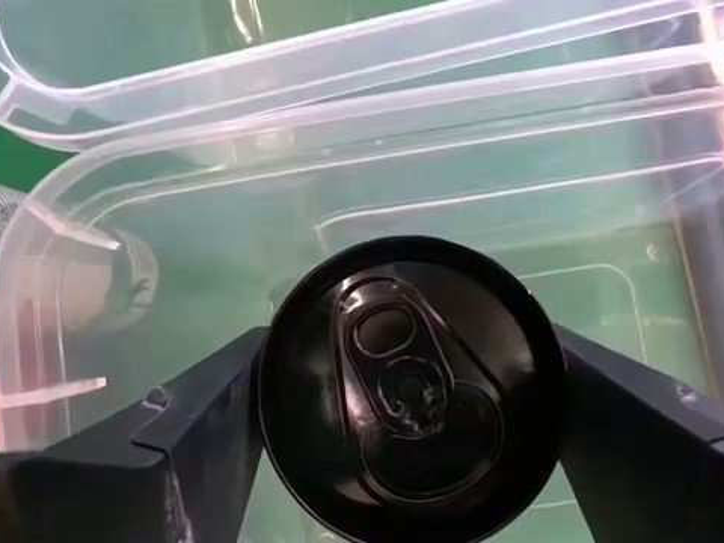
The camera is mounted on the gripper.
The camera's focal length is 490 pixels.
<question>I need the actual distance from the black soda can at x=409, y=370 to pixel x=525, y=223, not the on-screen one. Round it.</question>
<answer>Somewhere around 18 centimeters.</answer>
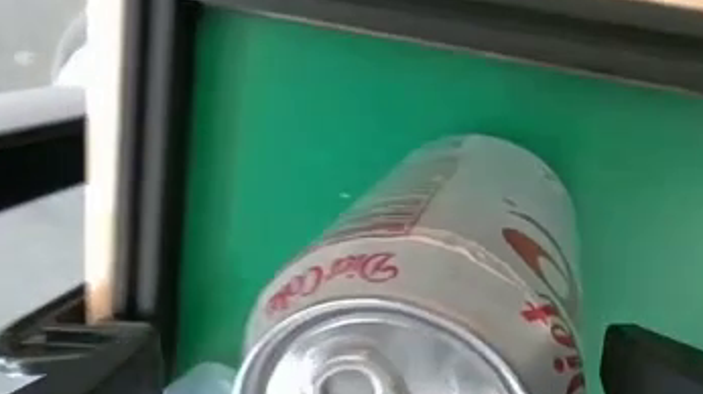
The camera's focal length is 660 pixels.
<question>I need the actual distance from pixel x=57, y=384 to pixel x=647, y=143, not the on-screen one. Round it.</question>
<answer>Somewhere around 18 centimeters.</answer>
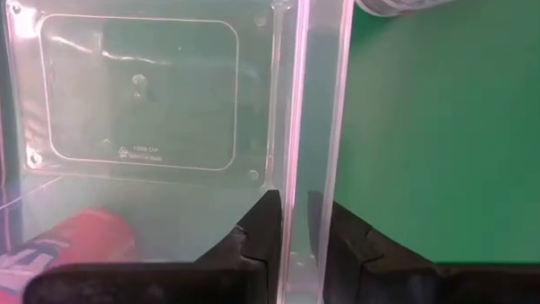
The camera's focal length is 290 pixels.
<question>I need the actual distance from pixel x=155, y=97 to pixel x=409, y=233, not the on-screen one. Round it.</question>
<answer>Somewhere around 23 centimeters.</answer>
